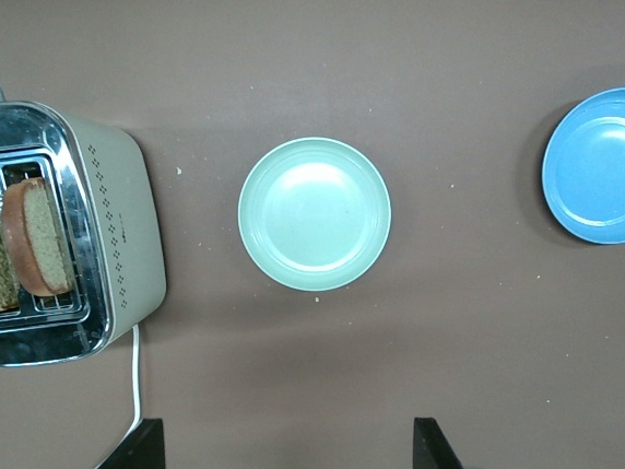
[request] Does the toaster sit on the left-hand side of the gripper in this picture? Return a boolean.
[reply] true
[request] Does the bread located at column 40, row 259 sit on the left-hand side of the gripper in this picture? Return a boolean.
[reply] true
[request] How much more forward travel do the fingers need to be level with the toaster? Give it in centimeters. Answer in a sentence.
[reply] The remaining forward travel before the fingers are even with the toaster is 25.4 cm.
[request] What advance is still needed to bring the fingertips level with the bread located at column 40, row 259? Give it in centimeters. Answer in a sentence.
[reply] In the gripper's forward direction, the gap from the tips to the bread located at column 40, row 259 measures 20.2 cm.
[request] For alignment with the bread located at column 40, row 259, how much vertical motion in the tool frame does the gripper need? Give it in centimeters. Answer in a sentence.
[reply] Relative to where the jaws point in the wrist view, the bread located at column 40, row 259 is 5.1 cm up.
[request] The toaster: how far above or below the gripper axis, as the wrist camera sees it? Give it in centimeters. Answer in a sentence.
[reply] Viewed through the wrist-mounted camera, the toaster is displaced vertically from the gripper's boresight by 13.7 cm up.
